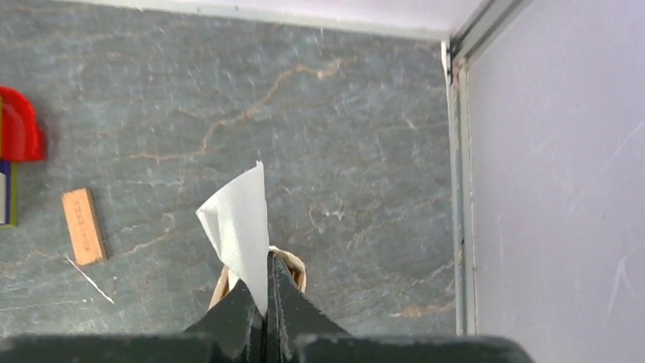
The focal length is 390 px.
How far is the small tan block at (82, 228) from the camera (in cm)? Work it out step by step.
Real span ≈ 7.3 cm
Endpoints: (74, 191), (91, 262)
Apparent span = √((91 - 74)² + (262 - 191)²) = 73 px
Distance = focal length · real span / apparent span = 390 · 7.3 / 73 = 39.0 cm
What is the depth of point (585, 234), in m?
0.30
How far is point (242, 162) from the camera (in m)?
0.42
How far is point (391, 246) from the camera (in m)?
0.41
